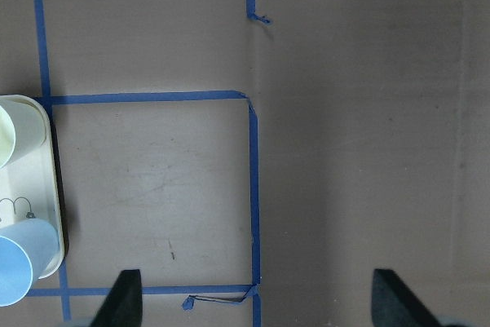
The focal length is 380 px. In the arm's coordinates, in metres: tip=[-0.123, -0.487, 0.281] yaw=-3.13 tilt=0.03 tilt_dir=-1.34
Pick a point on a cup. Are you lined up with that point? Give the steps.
Cup: at (9, 258)
Where the gripper would land: (245, 169)
Offset right in the picture ≈ -0.277 m
Offset up in the picture ≈ -0.096 m
Picture right, in the arm's axes = (cos(yaw), sin(yaw)) = (cos(-3.13), sin(-3.13)) = (-1.000, -0.012)
Picture up, in the arm's axes = (-sin(yaw), cos(yaw)) = (0.012, -1.000)
Move = offset right · picture right + offset up · picture up = -0.277 · (-1.000, -0.012) + (-0.096) · (0.012, -1.000) = (0.276, 0.099) m
New position = tip + move = (-0.123, -0.487) + (0.276, 0.099) = (0.153, -0.388) m
Distance to move = √(0.276² + 0.099²) = 0.293 m
Lined up (within 0.02 m)? 0.293 ≥ 0.02, so no
